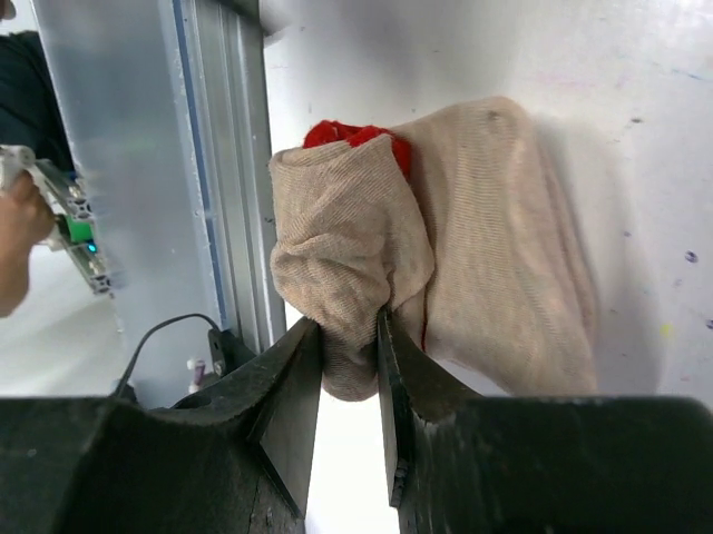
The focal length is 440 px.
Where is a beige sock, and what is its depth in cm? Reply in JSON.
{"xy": [508, 294], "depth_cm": 11.2}
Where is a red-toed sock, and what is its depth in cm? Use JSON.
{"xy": [330, 130], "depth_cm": 12.5}
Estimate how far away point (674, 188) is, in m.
0.090
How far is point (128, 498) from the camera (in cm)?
3.8
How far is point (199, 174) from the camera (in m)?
0.271
